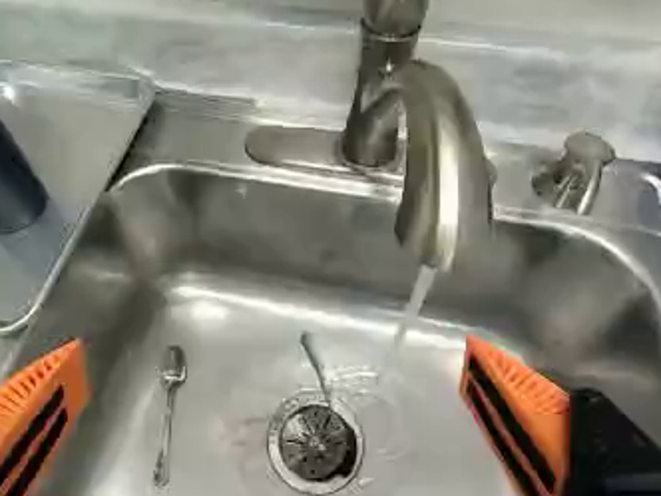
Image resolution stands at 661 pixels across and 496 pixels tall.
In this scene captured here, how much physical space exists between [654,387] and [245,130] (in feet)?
1.47

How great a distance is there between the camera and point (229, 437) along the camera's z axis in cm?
55.3

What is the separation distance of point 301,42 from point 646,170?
0.38 m

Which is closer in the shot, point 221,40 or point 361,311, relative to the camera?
point 221,40

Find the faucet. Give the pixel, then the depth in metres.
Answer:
(437, 176), 0.250 metres

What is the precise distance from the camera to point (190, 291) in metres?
0.62

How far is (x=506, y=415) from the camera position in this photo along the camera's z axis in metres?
0.15

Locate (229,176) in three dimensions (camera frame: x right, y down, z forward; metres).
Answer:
(-0.109, -0.076, 0.497)

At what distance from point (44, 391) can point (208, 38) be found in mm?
458

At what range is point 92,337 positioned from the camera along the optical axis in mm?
470

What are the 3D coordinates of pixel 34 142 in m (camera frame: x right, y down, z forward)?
(-0.337, -0.120, 0.502)

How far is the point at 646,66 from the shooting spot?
47.7cm

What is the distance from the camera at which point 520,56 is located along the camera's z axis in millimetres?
482

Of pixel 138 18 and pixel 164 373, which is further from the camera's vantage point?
pixel 164 373

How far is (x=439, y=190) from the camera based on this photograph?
0.815ft

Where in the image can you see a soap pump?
[576, 172]

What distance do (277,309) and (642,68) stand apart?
459mm

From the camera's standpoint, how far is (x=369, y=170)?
48.3 centimetres

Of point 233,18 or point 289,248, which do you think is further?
point 289,248
